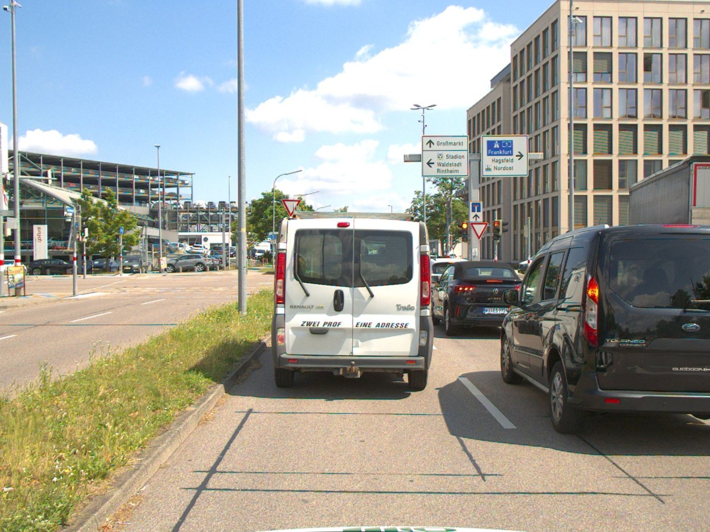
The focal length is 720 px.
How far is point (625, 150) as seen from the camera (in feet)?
244

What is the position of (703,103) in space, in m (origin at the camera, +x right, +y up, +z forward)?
(37.90, 16.89, 77.44)

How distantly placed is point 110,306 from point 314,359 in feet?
57.0

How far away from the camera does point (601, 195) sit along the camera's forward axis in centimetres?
7410

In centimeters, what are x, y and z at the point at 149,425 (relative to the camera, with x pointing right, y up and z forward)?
(-167, -124, 585)

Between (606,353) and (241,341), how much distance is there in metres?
6.68

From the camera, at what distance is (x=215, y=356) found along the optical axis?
31.1 feet

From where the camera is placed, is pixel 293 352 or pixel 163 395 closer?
pixel 163 395

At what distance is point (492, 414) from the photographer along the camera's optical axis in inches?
287

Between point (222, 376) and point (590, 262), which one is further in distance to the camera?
point (222, 376)

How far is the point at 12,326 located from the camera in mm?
17283

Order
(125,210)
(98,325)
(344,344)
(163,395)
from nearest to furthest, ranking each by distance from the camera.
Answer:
(163,395) < (344,344) < (98,325) < (125,210)

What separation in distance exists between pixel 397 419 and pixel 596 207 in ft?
236

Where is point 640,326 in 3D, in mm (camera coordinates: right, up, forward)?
(2319, -468, 5800)

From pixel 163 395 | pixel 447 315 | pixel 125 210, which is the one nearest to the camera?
pixel 163 395

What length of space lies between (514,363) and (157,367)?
4.47 meters

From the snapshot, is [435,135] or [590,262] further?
[435,135]

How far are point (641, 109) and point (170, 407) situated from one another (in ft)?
250

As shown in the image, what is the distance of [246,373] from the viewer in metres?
9.45

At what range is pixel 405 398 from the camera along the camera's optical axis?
804 centimetres

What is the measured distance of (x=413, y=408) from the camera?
750 centimetres

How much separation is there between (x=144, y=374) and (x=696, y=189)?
12.5 meters

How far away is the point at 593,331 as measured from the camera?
5986mm
